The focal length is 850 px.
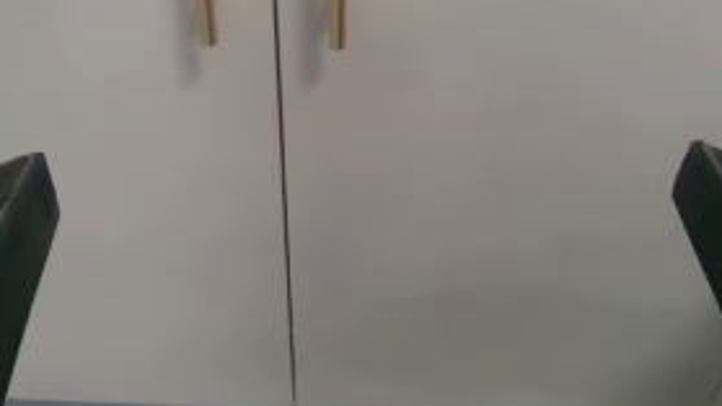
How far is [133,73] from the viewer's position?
1.805 ft

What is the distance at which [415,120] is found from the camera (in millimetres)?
582

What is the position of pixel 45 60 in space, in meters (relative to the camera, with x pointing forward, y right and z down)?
(0.541, -0.209, -0.094)

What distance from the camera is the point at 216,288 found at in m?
0.697

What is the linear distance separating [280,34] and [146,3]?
86mm

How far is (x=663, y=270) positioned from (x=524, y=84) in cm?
23.2

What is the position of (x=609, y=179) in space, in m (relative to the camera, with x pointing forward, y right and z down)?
(0.624, 0.181, -0.017)

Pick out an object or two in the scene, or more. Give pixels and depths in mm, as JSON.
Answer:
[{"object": "cabinet doors", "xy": [260, 47], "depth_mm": 539}]

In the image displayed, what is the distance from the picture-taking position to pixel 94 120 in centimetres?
57.4

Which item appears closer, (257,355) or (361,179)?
(361,179)

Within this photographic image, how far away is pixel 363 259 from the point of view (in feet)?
2.226

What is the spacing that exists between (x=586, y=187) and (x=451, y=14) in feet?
0.607

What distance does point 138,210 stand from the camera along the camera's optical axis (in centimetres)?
63.5

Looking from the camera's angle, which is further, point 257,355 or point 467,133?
point 257,355

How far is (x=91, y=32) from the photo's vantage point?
52.6 cm

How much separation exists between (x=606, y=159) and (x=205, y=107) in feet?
0.942

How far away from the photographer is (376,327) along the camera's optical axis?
0.736 metres
